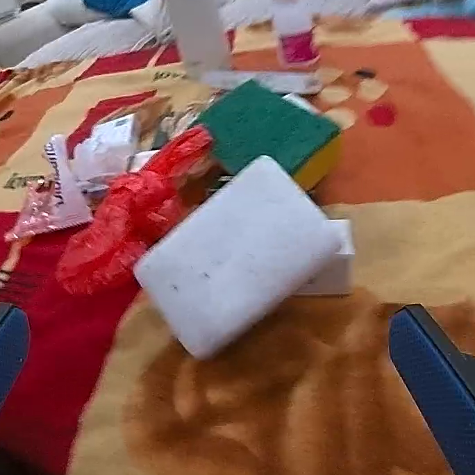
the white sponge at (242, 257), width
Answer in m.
About 0.06 m across.
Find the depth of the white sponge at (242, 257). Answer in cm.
It's 19 cm away.
